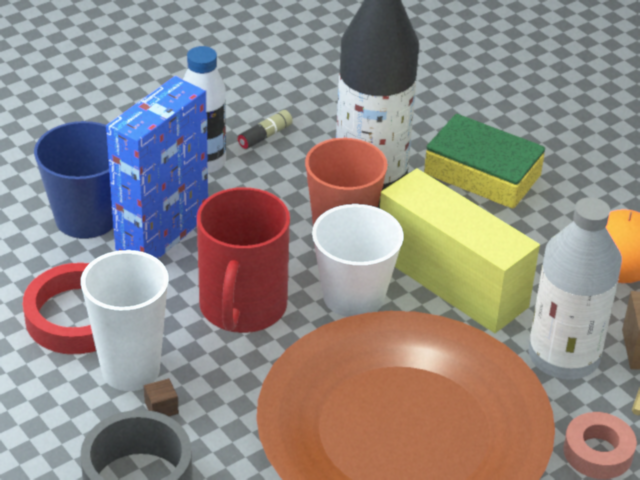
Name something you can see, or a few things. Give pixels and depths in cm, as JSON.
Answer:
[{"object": "cup", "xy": [127, 328], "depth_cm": 135.7}, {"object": "mug", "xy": [243, 272], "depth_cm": 143.0}]

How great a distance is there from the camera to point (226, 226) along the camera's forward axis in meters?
1.496

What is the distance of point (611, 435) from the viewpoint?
138.8cm

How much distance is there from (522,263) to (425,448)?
8.01 inches

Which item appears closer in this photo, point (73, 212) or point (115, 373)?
point (115, 373)

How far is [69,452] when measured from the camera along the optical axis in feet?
4.483

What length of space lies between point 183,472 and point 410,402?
0.771ft

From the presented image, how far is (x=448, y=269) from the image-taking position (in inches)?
58.92

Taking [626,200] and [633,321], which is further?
[626,200]

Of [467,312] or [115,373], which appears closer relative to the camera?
[115,373]

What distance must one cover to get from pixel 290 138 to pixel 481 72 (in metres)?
0.254

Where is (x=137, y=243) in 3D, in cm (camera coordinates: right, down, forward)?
(-17.7, 0.3, 152.4)

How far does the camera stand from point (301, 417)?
1393mm

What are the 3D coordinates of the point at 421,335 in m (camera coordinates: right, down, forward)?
(0.095, 0.089, 1.467)

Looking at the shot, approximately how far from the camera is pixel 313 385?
4.666 ft

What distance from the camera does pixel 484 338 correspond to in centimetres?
145.8

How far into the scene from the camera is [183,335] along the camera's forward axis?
1.477 m

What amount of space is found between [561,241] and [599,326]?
93mm
